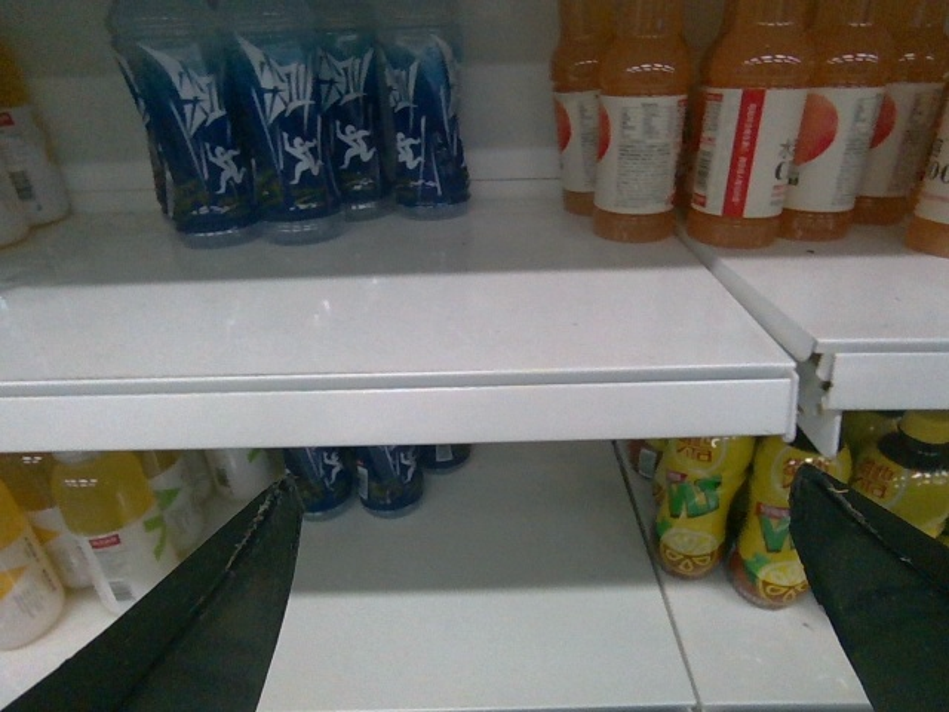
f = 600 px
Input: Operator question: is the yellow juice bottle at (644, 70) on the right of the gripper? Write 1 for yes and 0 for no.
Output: 1
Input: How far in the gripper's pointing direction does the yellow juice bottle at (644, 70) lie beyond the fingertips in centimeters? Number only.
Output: 37.3
